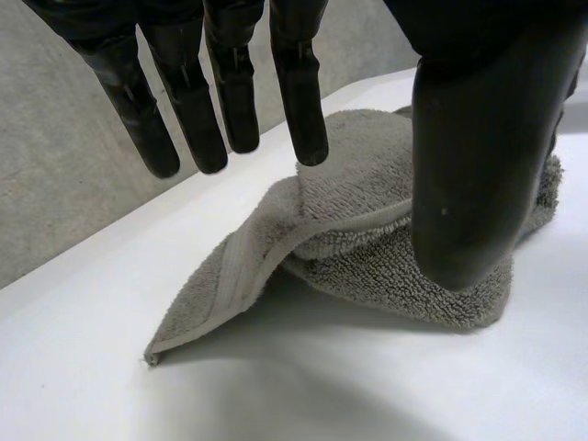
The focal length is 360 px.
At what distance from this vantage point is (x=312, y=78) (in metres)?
0.143

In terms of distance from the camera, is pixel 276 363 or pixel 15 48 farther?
pixel 15 48

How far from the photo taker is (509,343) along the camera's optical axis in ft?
0.575

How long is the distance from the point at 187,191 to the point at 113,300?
1.030 ft

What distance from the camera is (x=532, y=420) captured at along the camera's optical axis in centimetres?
14.3

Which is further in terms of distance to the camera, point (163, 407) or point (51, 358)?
point (51, 358)

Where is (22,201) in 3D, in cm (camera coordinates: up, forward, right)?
(3.5, 56.5, -43.1)

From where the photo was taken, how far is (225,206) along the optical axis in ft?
1.648

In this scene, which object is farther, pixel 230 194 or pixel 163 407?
pixel 230 194

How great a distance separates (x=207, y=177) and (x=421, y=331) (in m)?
0.561

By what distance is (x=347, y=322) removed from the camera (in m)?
0.223

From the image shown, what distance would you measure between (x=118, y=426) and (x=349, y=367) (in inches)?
5.67

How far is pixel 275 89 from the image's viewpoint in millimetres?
850

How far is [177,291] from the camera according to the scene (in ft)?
1.096

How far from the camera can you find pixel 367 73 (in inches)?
41.46

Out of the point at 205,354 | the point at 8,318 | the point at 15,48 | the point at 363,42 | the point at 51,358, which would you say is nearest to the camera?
the point at 205,354

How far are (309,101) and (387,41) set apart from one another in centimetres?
111.0

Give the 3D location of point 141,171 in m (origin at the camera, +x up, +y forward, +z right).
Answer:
(0.098, 0.677, -0.290)

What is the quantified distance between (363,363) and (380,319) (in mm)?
32

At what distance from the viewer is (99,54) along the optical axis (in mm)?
105

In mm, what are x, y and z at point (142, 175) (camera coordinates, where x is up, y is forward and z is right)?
(92, 680, -288)

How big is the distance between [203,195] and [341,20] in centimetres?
68.1

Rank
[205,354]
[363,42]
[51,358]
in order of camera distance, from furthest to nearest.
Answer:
1. [363,42]
2. [51,358]
3. [205,354]
